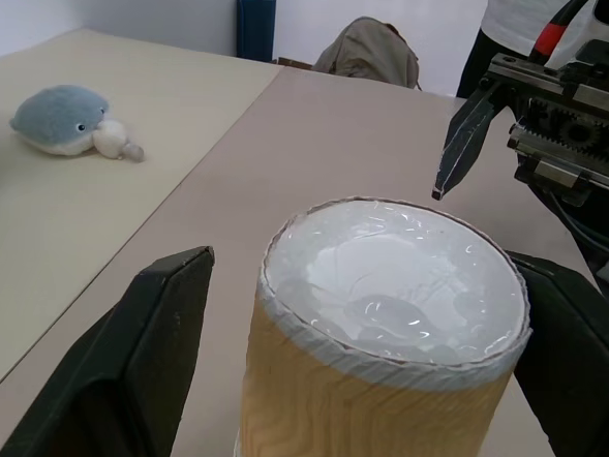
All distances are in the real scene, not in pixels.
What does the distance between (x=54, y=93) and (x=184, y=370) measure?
1.343ft

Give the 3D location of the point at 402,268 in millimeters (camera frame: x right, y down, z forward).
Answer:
(20, 8, 83)

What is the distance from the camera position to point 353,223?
9.4cm

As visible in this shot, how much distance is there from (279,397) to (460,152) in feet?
0.410

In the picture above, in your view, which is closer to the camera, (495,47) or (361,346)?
(361,346)

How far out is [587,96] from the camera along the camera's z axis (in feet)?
0.544

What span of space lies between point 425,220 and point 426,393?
0.043 metres

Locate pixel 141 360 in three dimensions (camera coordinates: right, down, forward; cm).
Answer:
(-2.5, 2.0, 6.1)

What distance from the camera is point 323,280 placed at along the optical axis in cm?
7.8

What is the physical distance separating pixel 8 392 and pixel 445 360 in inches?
9.55

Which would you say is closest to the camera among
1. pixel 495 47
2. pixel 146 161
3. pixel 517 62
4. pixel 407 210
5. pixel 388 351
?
pixel 388 351

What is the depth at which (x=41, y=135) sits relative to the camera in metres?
0.385

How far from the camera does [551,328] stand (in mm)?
74

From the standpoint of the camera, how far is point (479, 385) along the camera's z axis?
68 millimetres

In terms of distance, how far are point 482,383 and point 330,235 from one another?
41 mm

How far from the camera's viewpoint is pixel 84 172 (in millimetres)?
382

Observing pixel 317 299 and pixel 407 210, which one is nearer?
pixel 317 299

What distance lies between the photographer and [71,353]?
0.062 metres

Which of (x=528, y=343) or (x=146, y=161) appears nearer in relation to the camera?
(x=528, y=343)

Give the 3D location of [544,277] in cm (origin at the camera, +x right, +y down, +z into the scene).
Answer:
(4.6, 0.9, 7.7)

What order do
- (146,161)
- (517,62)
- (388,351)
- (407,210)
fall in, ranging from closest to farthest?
(388,351) → (407,210) → (517,62) → (146,161)

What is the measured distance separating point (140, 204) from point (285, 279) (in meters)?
0.310

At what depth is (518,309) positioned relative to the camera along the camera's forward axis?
0.241ft
